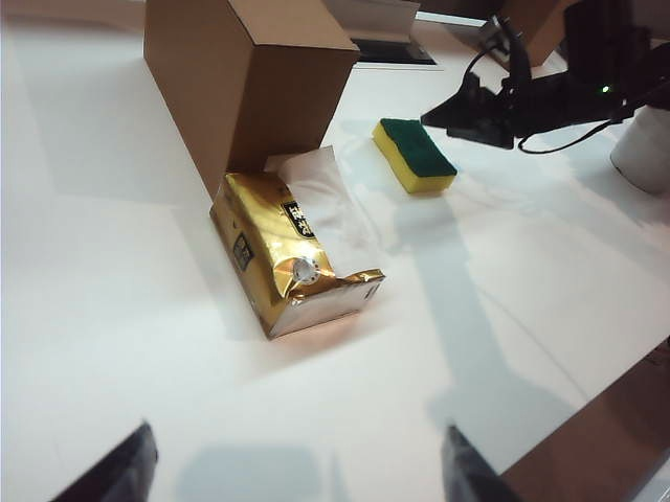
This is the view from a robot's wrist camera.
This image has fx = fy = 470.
1. Should a gripper that must stay clear of the sponge avoid moving left from the tissue pack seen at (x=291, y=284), as seen by the camera?
No
2. A sideways reach starts at the sponge and ends at the tissue pack. Which image direction is that, left or right?
Left
